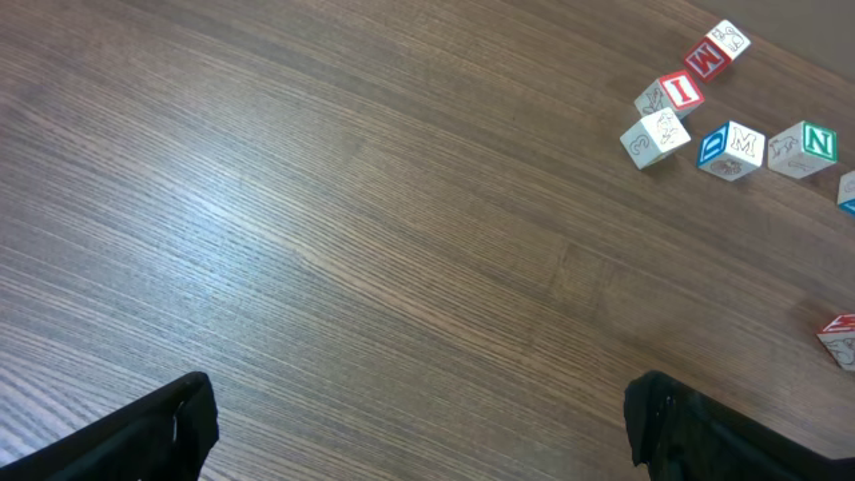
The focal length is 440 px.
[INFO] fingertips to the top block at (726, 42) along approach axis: 0.321 meters.
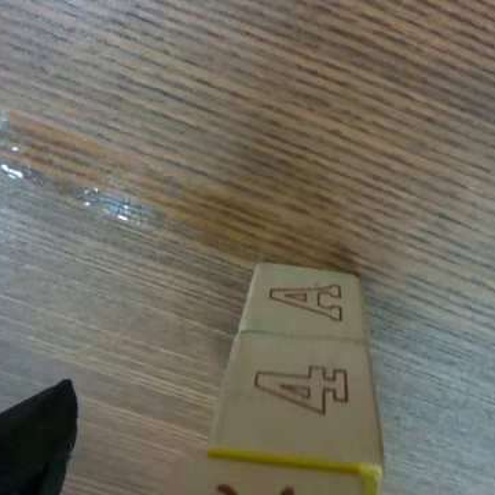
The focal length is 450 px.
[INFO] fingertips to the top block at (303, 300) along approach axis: 0.024 meters.
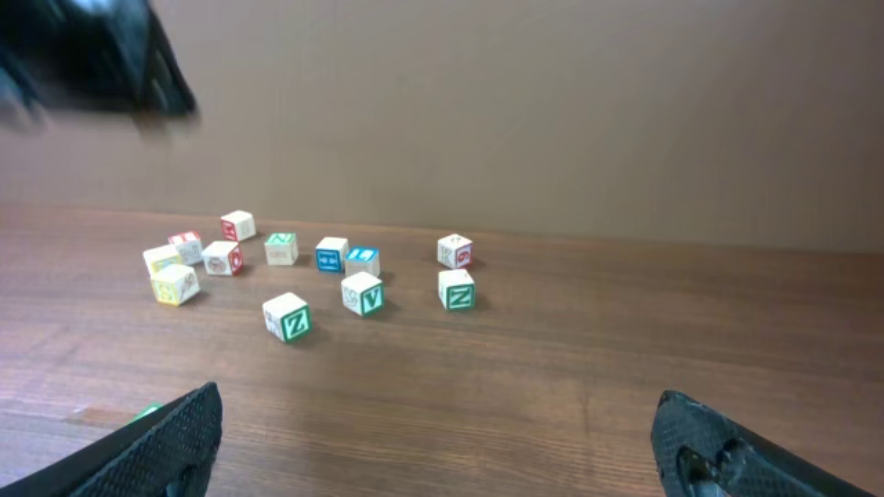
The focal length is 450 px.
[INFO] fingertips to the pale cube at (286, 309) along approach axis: 0.273 meters.
